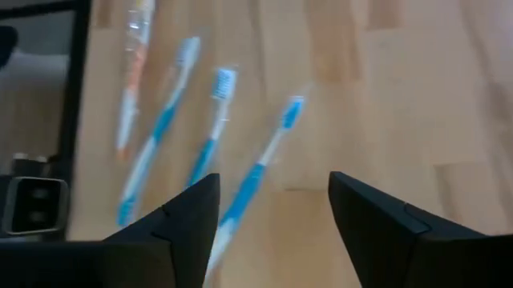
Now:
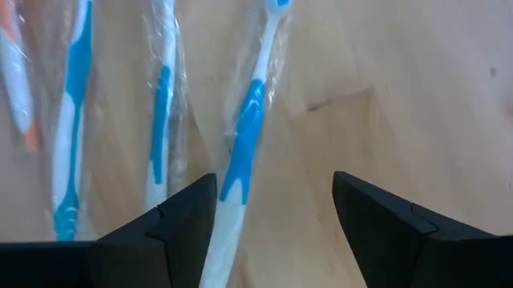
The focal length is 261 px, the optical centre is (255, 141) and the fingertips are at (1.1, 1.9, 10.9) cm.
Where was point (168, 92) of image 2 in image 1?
[209, 154]
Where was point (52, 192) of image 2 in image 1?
[125, 189]
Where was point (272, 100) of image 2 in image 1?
[265, 177]
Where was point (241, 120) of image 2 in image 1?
[244, 184]
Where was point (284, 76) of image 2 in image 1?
[276, 167]
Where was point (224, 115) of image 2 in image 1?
[235, 179]
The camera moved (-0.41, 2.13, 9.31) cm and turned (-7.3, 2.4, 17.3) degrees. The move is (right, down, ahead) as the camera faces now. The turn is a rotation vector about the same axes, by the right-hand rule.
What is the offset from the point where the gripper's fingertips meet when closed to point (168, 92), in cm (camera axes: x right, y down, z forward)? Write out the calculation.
In image 1: (209, 154)
Lens distortion: small
With the camera's turn undone = (209, 154) rotated by (7.3, -2.4, -17.3) degrees = (199, 136)
Shift in y = 136 − 92 = 44 px
Pixels from centre = 136 − 141 = -5 px
Depth = (focal length × move down − pixels from centre × move ahead) ÷ shift = (261 × 2.13 − (-5) × 9.31) ÷ 44 = (555.93 − (-46.55)) ÷ 44 = 602.48 ÷ 44 = 13.7 cm
Right of the camera = (x − centre x) × depth ÷ focal length = (168 − 255) × 13.7 ÷ 261 = -4.6 cm
Down from the camera = (y − centre y) × depth ÷ focal length = (92 − 141) × 13.7 ÷ 261 = -2.6 cm
Offset = (right, down, depth) − fingertips = (-4.6, -2.6, 13.7) − (1.1, 1.9, 10.9) = (-5.7, -4.5, 2.8) cm
If I closed now, would that point be between the fingertips? no
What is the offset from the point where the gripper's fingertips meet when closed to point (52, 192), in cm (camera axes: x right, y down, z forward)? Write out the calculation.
In image 1: (125, 189)
Lens distortion: small
With the camera's turn undone = (125, 189) rotated by (7.3, -2.4, -17.3) degrees = (130, 194)
Shift in x = 130 − 52 = 78 px
Pixels from centre = 130 − 255 = -125 px
Depth = (focal length × move right − pixels from centre × move ahead) ÷ shift = (261 × (-0.41) − (-125) × 9.31) ÷ 78 = (-107.01 − (-1163.75)) ÷ 78 = 1056.74 ÷ 78 = 13.5 cm
Right of the camera = (x − centre x) × depth ÷ focal length = (52 − 255) × 13.5 ÷ 261 = -10.5 cm
Down from the camera = (y − centre y) × depth ÷ focal length = (192 − 141) × 13.5 ÷ 261 = 2.6 cm
Offset = (right, down, depth) − fingertips = (-10.5, 2.6, 13.5) − (1.1, 1.9, 10.9) = (-11.6, 0.7, 2.6) cm
If I closed now, would that point be between the fingertips? no
